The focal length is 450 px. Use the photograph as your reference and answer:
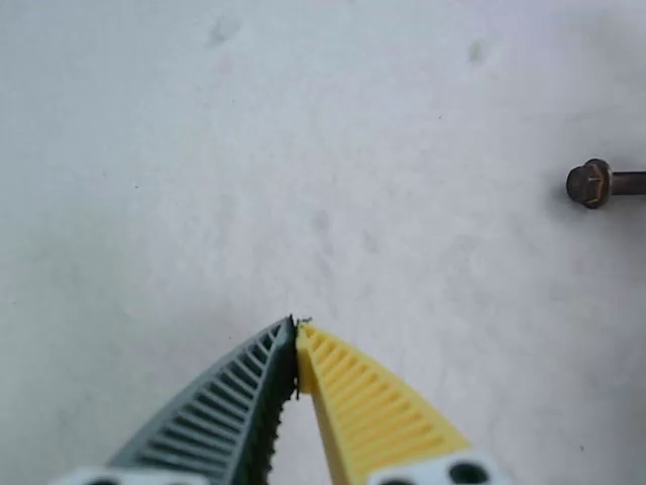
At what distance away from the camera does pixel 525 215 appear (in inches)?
7.63

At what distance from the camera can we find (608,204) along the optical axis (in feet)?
0.628

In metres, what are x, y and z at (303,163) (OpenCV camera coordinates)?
(-0.010, -0.038, 0.209)

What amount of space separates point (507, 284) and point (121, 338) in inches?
6.07

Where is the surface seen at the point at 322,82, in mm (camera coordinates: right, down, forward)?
(-1, -82, 230)

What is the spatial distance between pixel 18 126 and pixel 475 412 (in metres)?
0.253

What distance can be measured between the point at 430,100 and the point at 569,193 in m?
0.077

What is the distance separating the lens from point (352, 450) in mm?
88

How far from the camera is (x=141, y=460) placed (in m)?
0.083

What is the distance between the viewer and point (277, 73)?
23.4 centimetres

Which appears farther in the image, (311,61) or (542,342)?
(311,61)

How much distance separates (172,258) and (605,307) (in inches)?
6.83

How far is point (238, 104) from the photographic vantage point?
22.7 centimetres

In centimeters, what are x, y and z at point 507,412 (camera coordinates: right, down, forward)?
(6.4, 5.9, 16.2)

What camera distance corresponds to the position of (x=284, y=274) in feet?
0.627

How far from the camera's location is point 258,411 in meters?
0.098

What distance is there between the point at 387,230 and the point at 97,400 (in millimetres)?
132

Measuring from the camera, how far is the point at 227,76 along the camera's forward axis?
23.6 cm

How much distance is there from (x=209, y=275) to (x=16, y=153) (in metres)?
0.125
